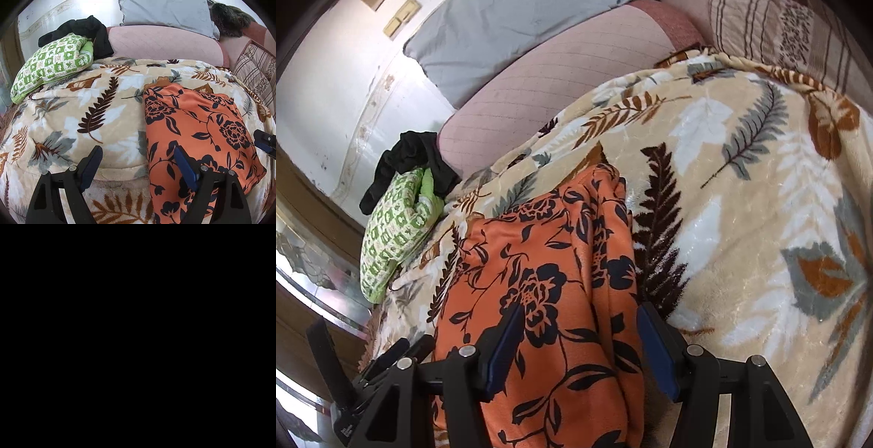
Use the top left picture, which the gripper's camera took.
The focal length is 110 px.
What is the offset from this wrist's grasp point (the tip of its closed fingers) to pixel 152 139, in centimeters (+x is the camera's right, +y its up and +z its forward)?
(2.2, 0.5, 1.5)

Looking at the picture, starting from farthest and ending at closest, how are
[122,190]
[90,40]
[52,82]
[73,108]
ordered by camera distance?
[90,40] → [52,82] → [73,108] → [122,190]

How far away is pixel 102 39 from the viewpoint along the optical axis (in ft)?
1.198

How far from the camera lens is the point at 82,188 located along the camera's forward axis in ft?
0.195

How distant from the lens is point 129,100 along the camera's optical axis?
26.7 cm

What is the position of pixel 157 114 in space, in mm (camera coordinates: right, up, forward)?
(33, 8, 172)

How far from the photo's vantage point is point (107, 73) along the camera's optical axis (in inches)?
14.45

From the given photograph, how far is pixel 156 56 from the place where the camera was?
41.4 cm

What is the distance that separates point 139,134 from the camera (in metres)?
0.202

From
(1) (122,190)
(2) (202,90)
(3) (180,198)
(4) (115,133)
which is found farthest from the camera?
(2) (202,90)

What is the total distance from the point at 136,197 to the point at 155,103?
0.166 metres

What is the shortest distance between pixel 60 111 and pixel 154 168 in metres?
0.286

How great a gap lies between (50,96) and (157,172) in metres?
0.409

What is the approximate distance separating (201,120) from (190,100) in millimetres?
63

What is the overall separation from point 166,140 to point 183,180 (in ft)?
0.187

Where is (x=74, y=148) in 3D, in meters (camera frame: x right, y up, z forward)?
(-0.125, -0.060, 0.177)

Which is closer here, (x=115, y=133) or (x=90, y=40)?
(x=115, y=133)

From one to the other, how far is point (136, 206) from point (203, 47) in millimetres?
658

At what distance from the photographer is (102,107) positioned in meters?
0.252

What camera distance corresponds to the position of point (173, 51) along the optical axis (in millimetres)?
397

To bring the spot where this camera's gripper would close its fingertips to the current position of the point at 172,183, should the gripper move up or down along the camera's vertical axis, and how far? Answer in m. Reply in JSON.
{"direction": "down", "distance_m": 0.037}

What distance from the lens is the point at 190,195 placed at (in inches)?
3.24

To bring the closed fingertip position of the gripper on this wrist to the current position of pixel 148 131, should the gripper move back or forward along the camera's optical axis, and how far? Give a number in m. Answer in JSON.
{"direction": "forward", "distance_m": 0.032}

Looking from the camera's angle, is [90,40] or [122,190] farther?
[90,40]

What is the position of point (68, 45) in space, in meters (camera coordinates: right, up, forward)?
(-0.269, 0.284, 0.270)

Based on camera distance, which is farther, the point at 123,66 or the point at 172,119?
the point at 123,66

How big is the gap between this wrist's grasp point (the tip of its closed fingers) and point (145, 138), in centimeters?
6.8
